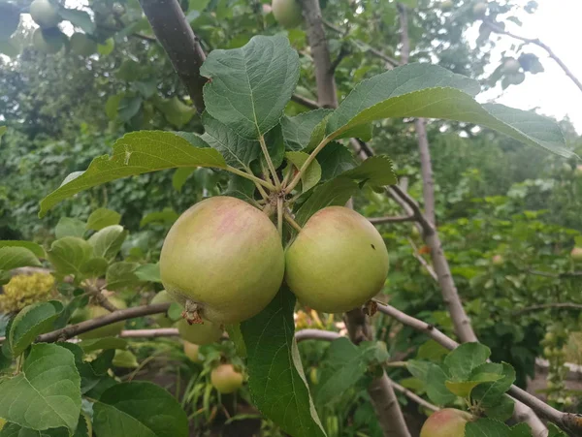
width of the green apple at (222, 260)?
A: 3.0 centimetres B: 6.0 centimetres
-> B: 6.0 centimetres
